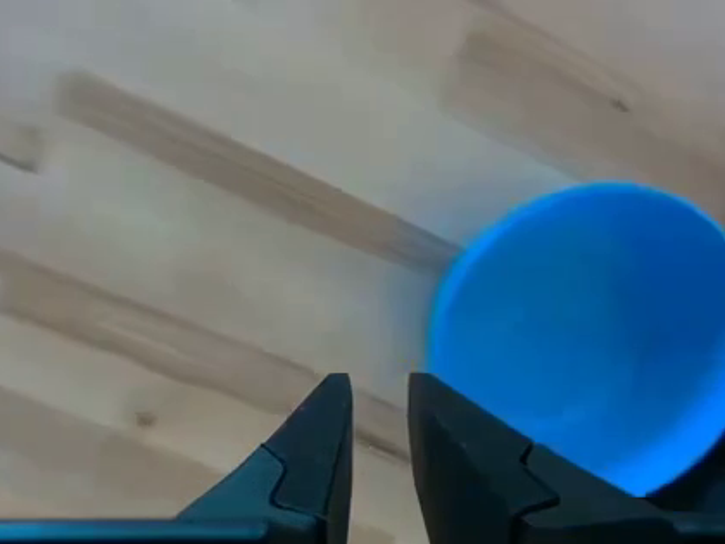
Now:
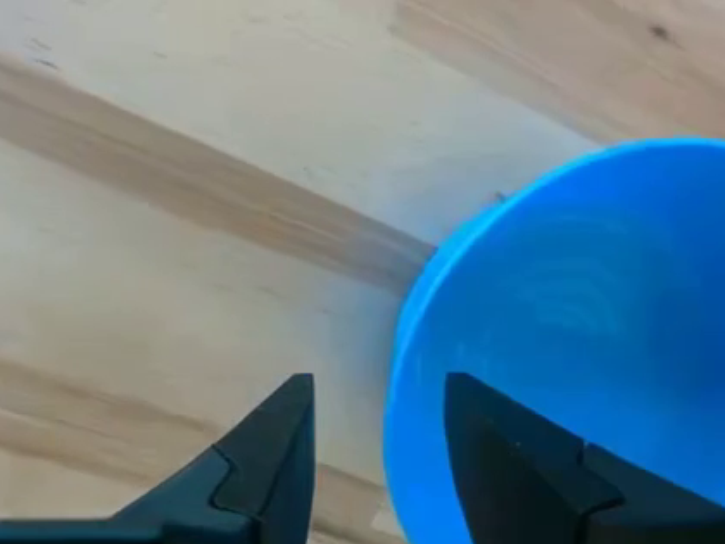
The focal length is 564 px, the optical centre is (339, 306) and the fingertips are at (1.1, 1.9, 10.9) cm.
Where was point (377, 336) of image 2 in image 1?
[419, 308]
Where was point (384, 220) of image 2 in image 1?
[420, 225]
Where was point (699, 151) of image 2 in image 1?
[636, 195]
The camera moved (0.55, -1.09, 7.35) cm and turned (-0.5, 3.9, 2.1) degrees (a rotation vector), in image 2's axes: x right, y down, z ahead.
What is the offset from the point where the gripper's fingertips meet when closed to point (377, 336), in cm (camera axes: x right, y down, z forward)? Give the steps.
Same point in image 1: (419, 308)
Lens distortion: small
Without the rotation = (419, 308) rotated by (0.5, -3.9, -2.1) degrees = (380, 301)
Parallax in y = 301 - 336 = -35 px
Pixels from centre = 301 - 306 = -5 px
Depth = (focal length × move down - pixels from centre × move ahead) / parallax = (564 × (-1.09) - (-5) × 7.35) / (-35) = (-614.76 - (-36.75)) / (-35) = -578.01 / (-35) = 16.5 cm
Right of the camera = (x - centre x) × depth / focal length = (377 - 339) × 16.5 / 564 = 1.1 cm
Down from the camera = (y - centre y) × depth / focal length = (336 - 306) × 16.5 / 564 = 0.9 cm
From the fingertips = (right, down, depth) - fingertips = (1.1, 0.9, 16.5) - (1.1, 1.9, 10.9) = (0.0, -1.0, 5.6) cm
Is that point where the fingertips would close? no
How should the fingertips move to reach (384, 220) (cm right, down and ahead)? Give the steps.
Same point in image 1: (420, 225)
Lens distortion: small
Without the rotation = (420, 225) rotated by (0.5, -3.9, -2.1) degrees = (378, 218)
Parallax in x = 378 - 384 = -6 px, too small to triangulate
Depth by eye ≈ 15.2 cm
Right of the camera = (x - centre x) × depth / focal length = (384 - 339) × 15.2 / 564 = 1.2 cm
Down from the camera = (y - centre y) × depth / focal length = (220 - 306) × 15.2 / 564 = -2.3 cm
From the fingertips = (right, down, depth) - fingertips = (1.2, -2.3, 15.2) - (1.1, 1.9, 10.9) = (0.1, -4.2, 4.3) cm
Is that point where the fingertips would close? no
